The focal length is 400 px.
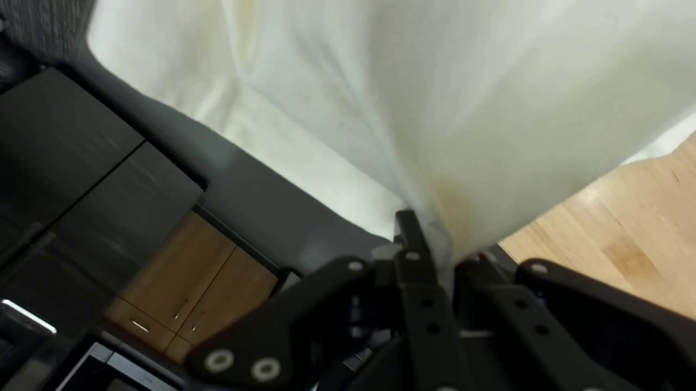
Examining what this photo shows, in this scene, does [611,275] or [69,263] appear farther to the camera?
[69,263]

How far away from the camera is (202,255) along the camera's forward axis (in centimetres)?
230.7

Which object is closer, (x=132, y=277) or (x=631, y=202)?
(x=631, y=202)

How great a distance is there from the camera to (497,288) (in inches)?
4.03

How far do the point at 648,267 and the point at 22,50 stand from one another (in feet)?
8.85

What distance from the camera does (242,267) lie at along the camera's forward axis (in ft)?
8.03

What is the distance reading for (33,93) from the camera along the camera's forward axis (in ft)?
6.15

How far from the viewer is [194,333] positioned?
2.14 meters

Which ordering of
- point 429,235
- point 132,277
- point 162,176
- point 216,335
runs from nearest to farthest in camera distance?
1. point 216,335
2. point 429,235
3. point 132,277
4. point 162,176

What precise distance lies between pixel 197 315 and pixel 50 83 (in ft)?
4.51

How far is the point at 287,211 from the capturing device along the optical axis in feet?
7.13

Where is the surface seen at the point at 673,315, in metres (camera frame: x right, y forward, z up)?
(0.082, 0.100, -0.030)

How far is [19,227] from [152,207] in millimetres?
540

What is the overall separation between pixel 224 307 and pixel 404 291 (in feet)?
7.83

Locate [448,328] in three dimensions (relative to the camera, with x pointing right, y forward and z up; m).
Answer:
(0.022, 0.087, -0.029)

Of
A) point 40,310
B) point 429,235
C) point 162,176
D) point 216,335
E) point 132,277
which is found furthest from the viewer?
point 162,176

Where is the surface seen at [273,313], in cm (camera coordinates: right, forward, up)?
(-1.8, 9.7, -2.9)

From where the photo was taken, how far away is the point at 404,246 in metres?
0.14

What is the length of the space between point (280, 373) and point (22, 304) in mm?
1948

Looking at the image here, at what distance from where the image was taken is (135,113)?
2.08 metres

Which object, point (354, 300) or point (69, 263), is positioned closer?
point (354, 300)

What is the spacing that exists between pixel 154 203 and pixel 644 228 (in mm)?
2118

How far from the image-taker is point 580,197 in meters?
0.31
